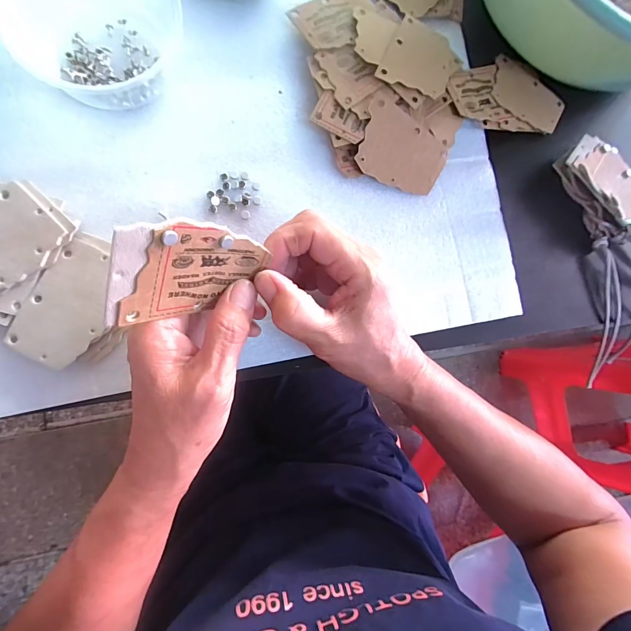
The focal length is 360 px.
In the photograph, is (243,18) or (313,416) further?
(313,416)

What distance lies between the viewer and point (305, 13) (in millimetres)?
296

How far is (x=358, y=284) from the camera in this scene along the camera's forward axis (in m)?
0.21

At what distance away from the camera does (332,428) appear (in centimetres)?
43.7

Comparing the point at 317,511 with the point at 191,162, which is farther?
the point at 317,511

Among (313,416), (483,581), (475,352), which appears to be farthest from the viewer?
(475,352)

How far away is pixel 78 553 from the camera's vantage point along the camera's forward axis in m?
0.20

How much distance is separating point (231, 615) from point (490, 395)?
1.10m

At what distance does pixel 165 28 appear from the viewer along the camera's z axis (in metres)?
0.28

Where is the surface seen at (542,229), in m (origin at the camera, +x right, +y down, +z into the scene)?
(0.216, -0.081, 0.342)

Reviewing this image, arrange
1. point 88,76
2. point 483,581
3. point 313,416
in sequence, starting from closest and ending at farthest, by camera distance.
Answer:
point 88,76 → point 313,416 → point 483,581

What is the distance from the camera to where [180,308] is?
0.19 m

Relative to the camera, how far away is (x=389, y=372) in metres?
0.23

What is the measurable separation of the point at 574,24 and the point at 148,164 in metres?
0.41

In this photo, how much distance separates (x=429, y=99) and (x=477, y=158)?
6.6 cm

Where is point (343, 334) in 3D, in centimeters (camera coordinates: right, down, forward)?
(1.6, 1.1, 20.8)

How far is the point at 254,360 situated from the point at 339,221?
0.430 ft

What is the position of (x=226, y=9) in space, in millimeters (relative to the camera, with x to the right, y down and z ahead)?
(-72, -247, 290)

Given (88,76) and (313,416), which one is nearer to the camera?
(88,76)

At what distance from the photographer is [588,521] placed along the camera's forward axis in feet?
0.88

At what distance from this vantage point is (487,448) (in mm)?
262

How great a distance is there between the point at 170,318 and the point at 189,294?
0.02 metres

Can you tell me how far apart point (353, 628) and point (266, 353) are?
17.5 cm
